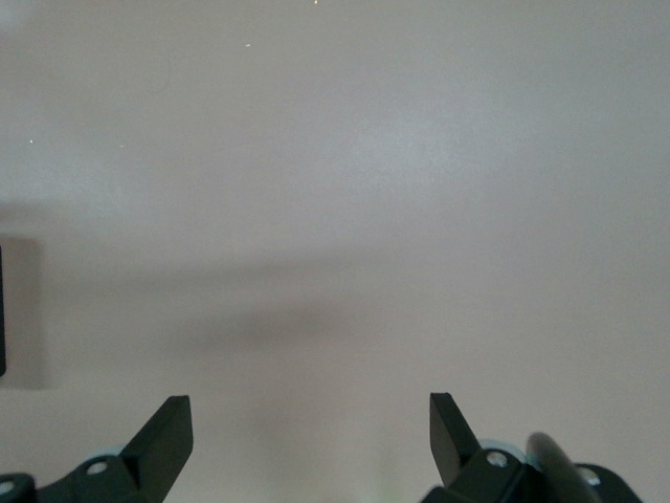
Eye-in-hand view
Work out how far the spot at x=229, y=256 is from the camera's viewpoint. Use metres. 0.624 m.
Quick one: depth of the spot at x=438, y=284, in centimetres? 61.8 cm.
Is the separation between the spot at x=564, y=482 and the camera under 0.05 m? No.
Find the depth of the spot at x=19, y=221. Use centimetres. 62.8 cm.
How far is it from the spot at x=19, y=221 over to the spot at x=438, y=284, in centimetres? 65.8 cm.
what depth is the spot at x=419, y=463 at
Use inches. 26.0 in.
